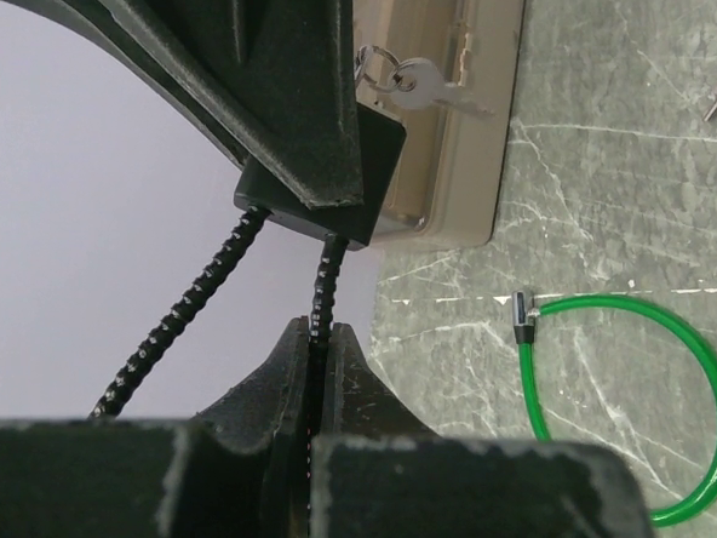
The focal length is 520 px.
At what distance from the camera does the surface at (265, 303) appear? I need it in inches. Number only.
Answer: 30.8
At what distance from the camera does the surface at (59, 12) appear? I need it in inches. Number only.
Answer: 5.1
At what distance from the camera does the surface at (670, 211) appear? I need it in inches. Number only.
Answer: 18.7
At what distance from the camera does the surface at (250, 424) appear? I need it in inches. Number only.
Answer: 3.0
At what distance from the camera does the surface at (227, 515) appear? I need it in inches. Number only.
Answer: 1.8
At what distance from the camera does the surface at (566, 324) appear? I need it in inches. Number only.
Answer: 21.4
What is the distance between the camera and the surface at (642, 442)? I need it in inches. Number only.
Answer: 17.8
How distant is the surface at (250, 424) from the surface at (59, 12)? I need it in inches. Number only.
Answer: 4.7
